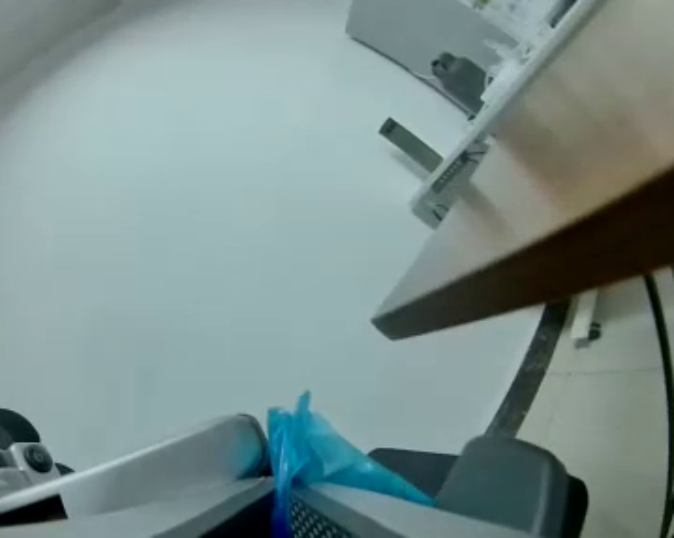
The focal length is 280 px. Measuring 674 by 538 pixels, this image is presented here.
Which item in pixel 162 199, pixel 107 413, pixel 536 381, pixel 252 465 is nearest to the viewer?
pixel 252 465

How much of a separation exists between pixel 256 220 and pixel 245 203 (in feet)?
0.216

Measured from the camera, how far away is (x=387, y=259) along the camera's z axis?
865 millimetres

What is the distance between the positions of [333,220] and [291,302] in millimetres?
285

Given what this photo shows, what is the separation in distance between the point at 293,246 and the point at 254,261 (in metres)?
0.119

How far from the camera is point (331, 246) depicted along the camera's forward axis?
830 millimetres

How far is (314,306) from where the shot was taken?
2.473ft

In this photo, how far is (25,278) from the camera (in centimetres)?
55.5

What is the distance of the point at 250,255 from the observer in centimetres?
75.7

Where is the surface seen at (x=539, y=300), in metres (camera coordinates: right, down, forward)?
(0.086, 0.010, 0.111)

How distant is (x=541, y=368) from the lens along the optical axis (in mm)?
867

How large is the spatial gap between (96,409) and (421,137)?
4.634 ft

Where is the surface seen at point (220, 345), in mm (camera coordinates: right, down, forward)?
(-293, 190, 654)

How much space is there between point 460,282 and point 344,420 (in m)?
0.648

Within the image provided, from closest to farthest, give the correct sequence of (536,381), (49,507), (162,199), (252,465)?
(49,507), (252,465), (162,199), (536,381)

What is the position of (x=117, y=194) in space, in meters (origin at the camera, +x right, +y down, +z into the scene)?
(-0.655, -0.266, 0.719)

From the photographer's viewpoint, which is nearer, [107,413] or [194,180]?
[107,413]

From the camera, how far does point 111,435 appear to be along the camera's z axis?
494mm

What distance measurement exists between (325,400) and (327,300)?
0.877 ft

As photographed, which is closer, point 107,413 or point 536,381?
point 107,413

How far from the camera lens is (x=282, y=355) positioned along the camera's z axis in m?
0.687

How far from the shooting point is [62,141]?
2.407ft
